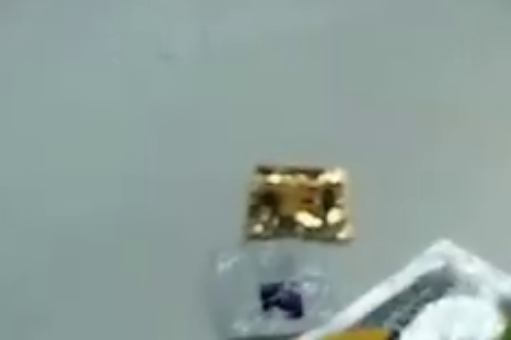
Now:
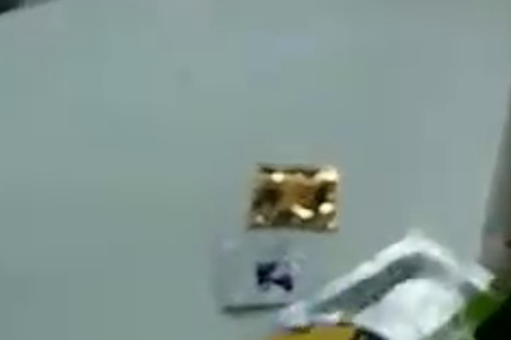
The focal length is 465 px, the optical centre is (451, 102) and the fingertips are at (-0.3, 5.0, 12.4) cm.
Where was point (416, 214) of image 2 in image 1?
[439, 223]
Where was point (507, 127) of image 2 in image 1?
out of view
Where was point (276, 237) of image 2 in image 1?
[279, 250]
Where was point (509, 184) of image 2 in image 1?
out of view
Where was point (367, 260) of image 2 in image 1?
[388, 277]
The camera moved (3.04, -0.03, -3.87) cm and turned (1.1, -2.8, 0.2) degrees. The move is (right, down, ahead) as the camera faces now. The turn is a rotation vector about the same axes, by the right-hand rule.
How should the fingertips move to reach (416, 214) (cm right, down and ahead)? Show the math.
Match in image 1: (439, 223)
Lens distortion: small
With the camera's turn undone = (439, 223) rotated by (-1.1, 2.8, -0.2) degrees = (462, 233)
Shift in x = 462 - 416 = 46 px
Pixels from centre = 462 - 451 = 11 px
Depth = (focal length · move right - pixels from centre · move ahead) / shift = (465 · 3.04 - 11 · (-3.87)) / 46 = (1413.6 - (-42.57)) / 46 = 1456.17 / 46 = 31.7 cm
Right of the camera ≈ -2.5 cm
Down from the camera ≈ 7.8 cm
From the fingertips = (right, down, depth) - fingertips = (-2.5, 7.8, 31.7) - (-0.3, 5.0, 12.4) = (-2.2, 2.8, 19.3) cm
Between the fingers? no
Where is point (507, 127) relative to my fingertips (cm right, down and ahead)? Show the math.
Match in image 1: out of view, so can't triangulate
Estimated depth ≈ 23.0 cm
Right of the camera = (x - centre x) · depth / focal length = (507 - 451) · 23.0 / 465 = 2.8 cm
Down from the camera = (y - centre y) · depth / focal length = (127 - 102) · 23.0 / 465 = 1.2 cm
From the fingertips = (right, down, depth) - fingertips = (2.8, 1.2, 23.0) - (-0.3, 5.0, 12.4) = (3.1, -3.8, 10.6) cm
Between the fingers? no
